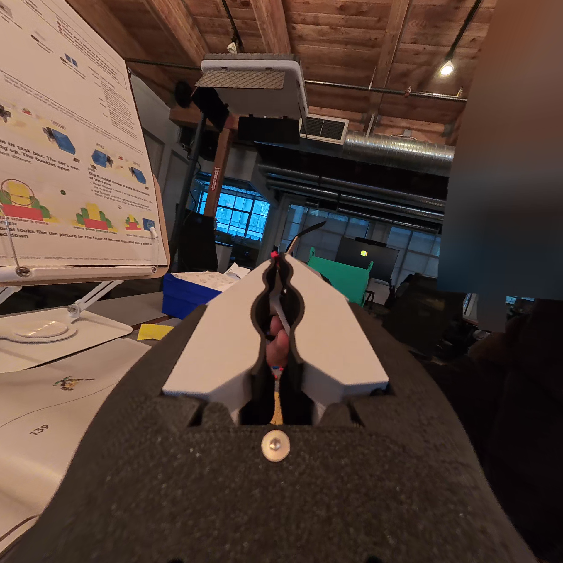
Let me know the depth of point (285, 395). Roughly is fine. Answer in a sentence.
From the lens, point (285, 395) is about 21 centimetres away.
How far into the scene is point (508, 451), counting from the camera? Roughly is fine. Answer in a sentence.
The camera is separated from point (508, 451) by 27 centimetres.
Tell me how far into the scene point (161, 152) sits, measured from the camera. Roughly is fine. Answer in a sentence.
The distance from the camera to point (161, 152) is 472 centimetres.
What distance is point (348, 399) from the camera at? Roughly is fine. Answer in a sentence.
Measured from the camera, point (348, 399) is 6 centimetres away.
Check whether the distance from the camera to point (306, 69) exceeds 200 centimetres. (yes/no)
yes
